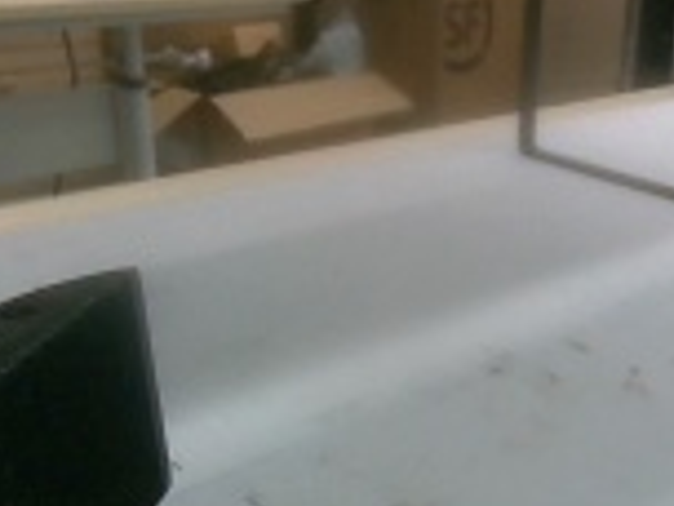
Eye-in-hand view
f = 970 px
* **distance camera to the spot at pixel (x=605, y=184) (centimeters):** 46.3
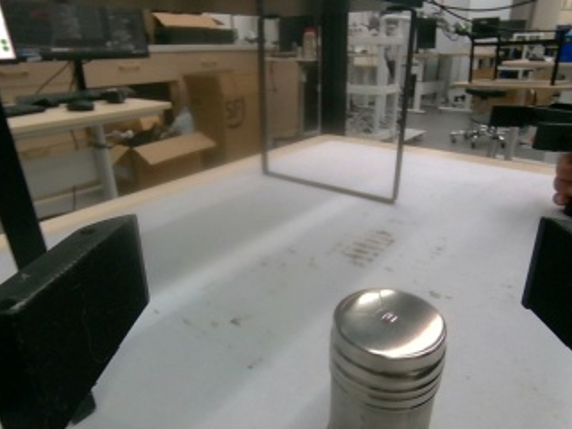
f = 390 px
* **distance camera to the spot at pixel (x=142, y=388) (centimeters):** 21.3
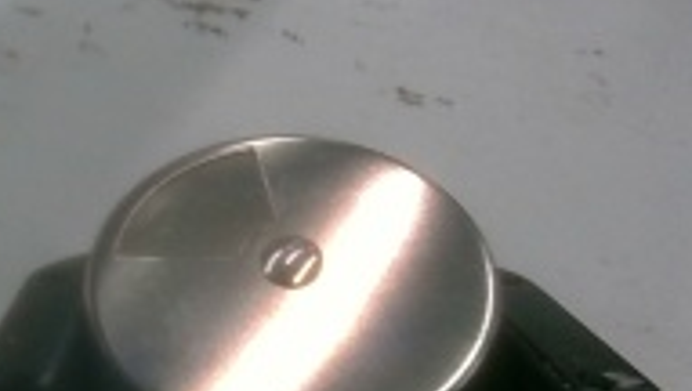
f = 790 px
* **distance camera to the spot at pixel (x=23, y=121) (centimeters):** 21.6
